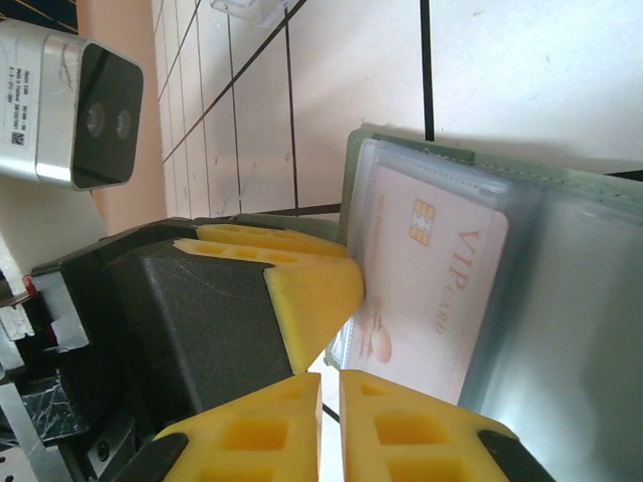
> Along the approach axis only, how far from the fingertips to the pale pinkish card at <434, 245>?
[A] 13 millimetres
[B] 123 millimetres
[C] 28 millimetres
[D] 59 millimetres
[C]
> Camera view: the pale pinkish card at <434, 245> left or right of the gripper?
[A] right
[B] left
[A]
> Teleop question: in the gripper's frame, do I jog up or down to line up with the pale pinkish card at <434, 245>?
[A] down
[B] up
[B]
